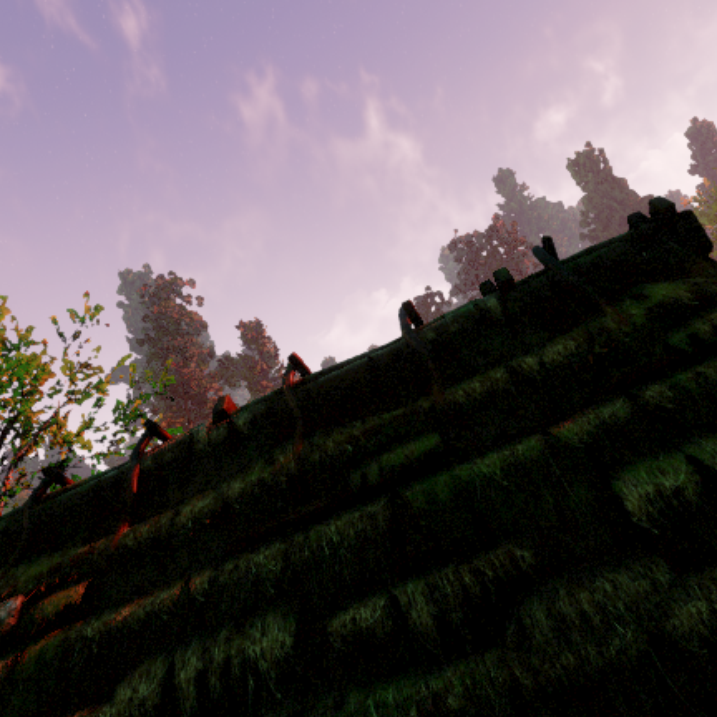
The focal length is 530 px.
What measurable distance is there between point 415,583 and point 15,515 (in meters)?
6.29

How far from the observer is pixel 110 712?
178 inches

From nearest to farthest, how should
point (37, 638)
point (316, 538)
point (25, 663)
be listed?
point (316, 538) < point (25, 663) < point (37, 638)

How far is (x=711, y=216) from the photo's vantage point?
58141 mm

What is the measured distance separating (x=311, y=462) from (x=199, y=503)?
1.34 metres

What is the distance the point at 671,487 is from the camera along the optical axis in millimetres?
3608

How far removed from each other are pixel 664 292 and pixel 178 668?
5.47 metres

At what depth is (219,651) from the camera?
4.45 metres

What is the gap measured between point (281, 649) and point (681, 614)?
2793mm

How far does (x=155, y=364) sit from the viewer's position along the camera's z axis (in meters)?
76.9

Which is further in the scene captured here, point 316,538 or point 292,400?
point 292,400

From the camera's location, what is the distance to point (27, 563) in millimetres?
6928

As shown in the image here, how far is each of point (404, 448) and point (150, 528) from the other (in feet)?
10.2

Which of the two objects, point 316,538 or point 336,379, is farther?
point 336,379

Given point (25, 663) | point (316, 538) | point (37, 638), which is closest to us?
point (316, 538)

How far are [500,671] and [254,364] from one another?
7395cm

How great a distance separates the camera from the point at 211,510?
19.4 feet

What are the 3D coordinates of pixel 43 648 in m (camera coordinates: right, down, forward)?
(-2.98, 2.75, 5.51)

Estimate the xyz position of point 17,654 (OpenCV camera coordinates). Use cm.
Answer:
(-327, 284, 559)

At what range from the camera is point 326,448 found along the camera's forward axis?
19.0 ft

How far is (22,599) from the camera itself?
620cm

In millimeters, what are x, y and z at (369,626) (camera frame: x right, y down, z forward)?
(102, 1957, 4052)
